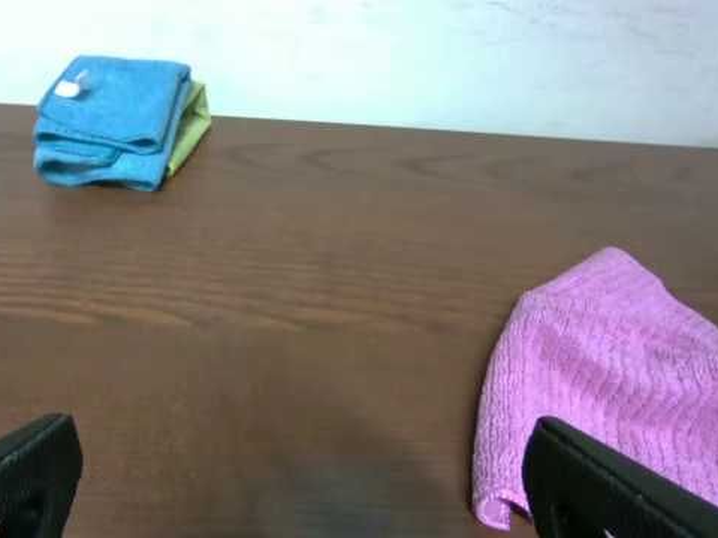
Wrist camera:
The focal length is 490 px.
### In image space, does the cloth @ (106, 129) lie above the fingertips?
yes

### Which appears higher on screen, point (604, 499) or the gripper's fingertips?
the gripper's fingertips

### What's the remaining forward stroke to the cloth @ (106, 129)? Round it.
roughly 37 centimetres

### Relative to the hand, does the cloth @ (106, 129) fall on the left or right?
left

